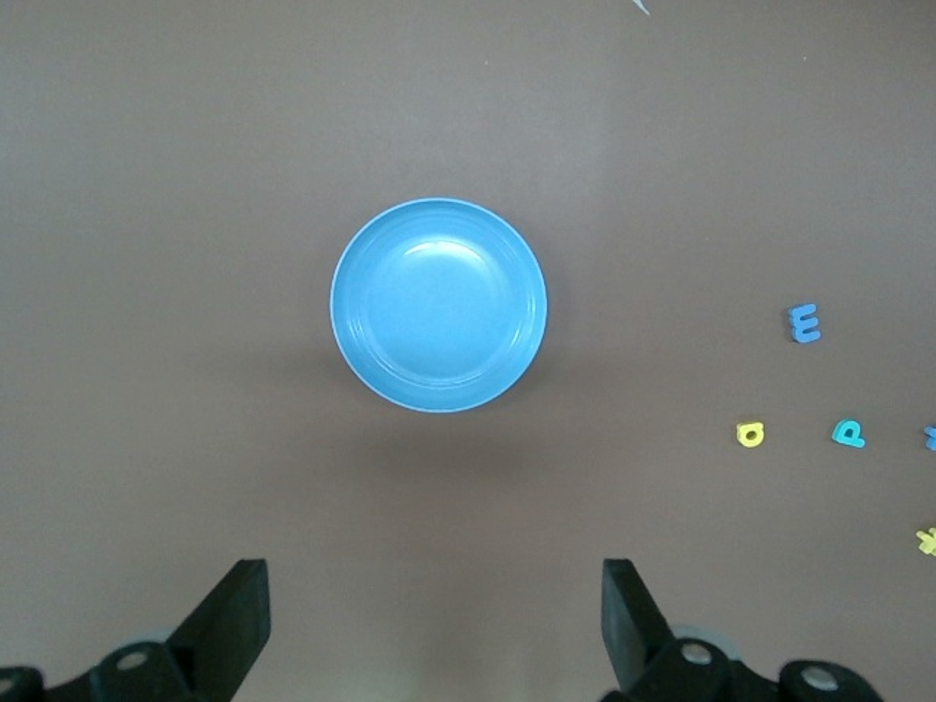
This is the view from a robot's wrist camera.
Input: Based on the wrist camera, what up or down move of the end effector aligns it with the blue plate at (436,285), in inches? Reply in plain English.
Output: Around 3.8 inches up, I think.
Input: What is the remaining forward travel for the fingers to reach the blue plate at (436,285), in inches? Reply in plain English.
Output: Close to 14.8 inches.
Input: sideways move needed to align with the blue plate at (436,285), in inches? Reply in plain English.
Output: 0.9 inches left, more or less.
